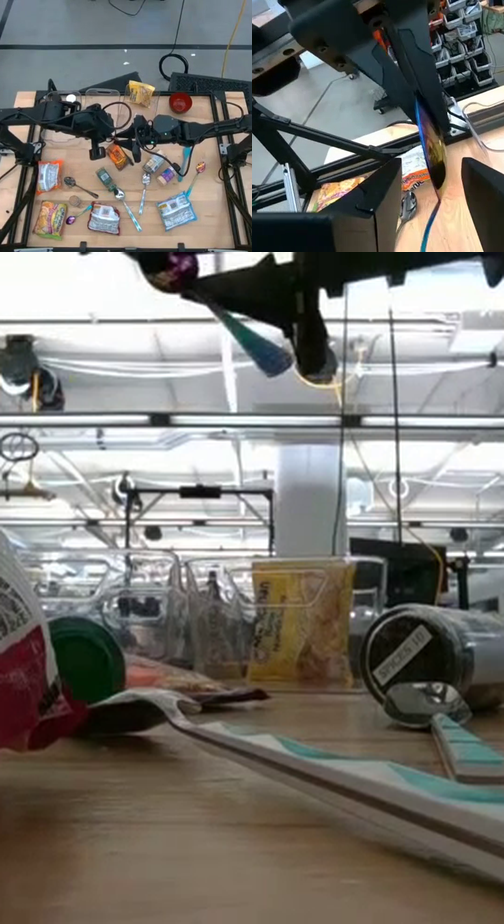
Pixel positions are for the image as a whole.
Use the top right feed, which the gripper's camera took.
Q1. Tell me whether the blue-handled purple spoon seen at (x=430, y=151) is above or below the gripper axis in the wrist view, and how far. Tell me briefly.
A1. Looks like 0.3 inches up.

